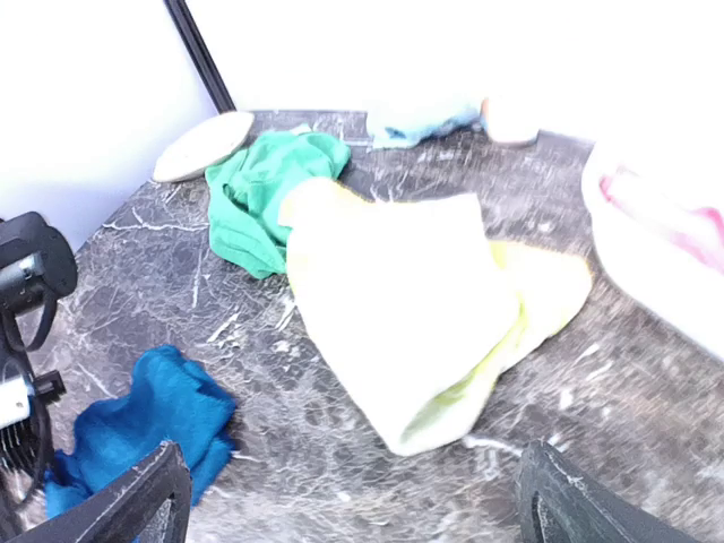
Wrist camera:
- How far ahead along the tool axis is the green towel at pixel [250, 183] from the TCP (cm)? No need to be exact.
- 35 centimeters
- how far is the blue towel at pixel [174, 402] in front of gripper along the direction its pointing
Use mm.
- 147 millimeters
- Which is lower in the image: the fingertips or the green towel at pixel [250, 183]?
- the fingertips
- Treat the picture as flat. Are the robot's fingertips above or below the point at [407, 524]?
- above
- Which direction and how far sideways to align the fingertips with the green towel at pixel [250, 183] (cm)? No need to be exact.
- 11 centimeters to the left
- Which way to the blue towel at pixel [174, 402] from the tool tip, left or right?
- left
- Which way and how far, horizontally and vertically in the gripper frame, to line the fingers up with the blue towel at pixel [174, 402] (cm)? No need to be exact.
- 15 centimeters to the left, 13 centimeters down
